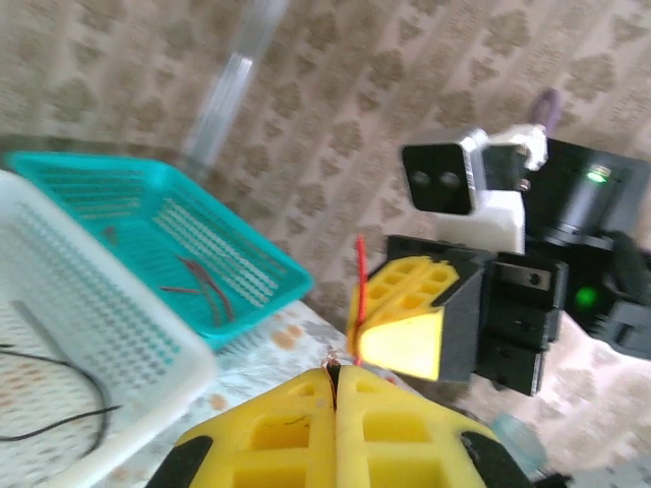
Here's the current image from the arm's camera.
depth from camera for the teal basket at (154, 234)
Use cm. Looks like 67 cm.
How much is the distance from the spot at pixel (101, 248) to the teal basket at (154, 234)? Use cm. About 27 cm apart.
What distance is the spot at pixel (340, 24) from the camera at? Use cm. 70 cm.
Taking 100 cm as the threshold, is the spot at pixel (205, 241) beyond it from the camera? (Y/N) N
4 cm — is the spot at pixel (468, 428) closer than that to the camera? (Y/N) N
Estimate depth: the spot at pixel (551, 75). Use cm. Approximately 60 cm.
